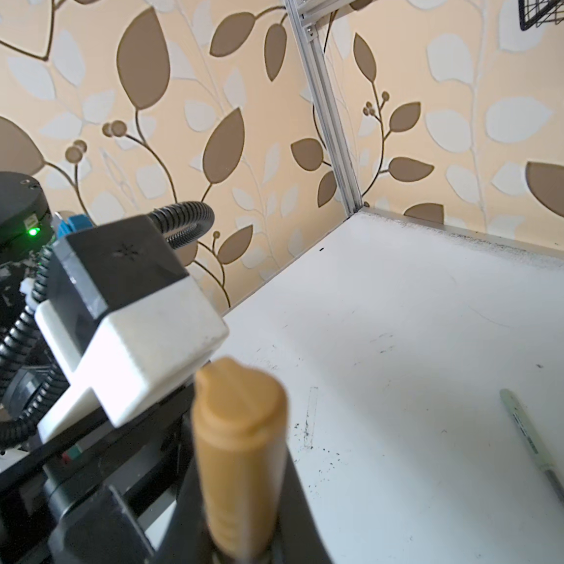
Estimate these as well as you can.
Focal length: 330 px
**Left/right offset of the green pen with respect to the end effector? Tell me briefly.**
Maybe 298 millimetres to the right.

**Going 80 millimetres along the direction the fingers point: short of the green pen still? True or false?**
true

